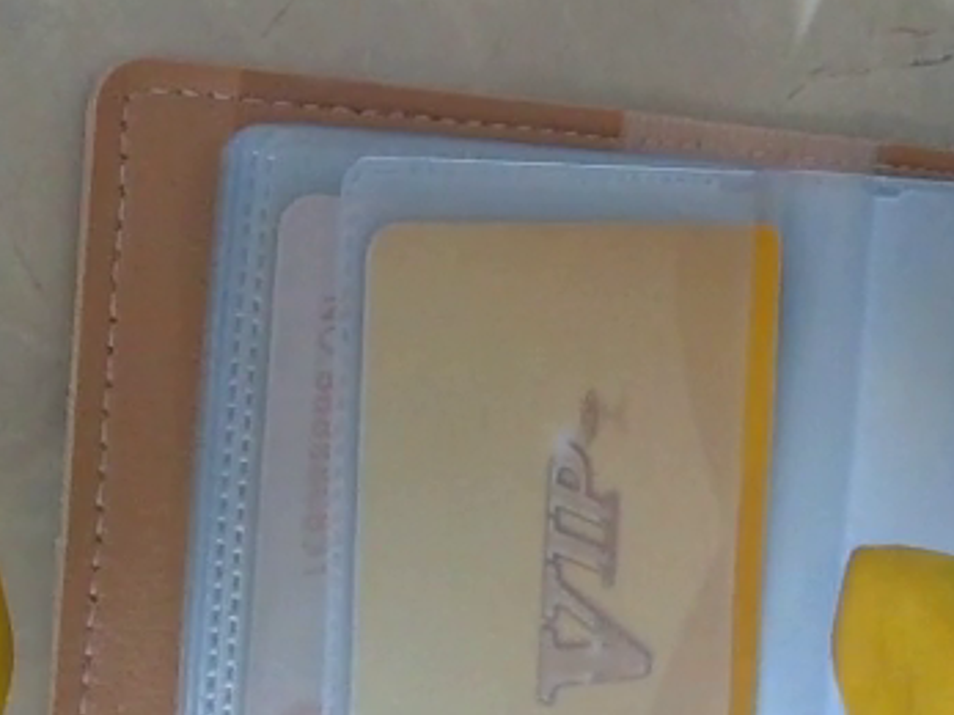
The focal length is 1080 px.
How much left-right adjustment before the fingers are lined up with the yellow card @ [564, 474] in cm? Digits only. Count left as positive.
-1.6
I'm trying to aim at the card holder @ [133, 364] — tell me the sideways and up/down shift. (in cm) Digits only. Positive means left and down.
(2.8, -1.2)
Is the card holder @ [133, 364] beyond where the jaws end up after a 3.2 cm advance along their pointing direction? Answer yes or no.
No.
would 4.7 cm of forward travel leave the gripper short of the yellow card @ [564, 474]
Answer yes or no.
No.
